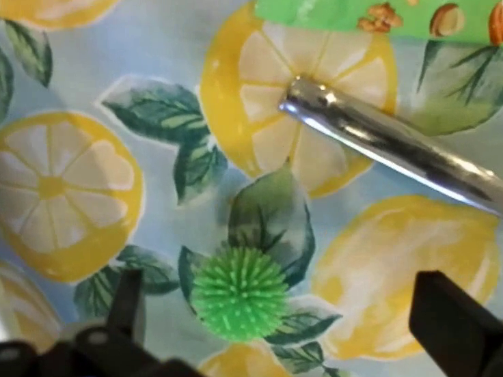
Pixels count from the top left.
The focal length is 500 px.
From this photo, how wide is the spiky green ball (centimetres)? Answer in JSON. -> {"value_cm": 3.8}
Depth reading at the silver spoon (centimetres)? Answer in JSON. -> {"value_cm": 18.9}
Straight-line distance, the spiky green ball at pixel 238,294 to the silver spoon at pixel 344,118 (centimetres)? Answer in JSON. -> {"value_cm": 7.8}
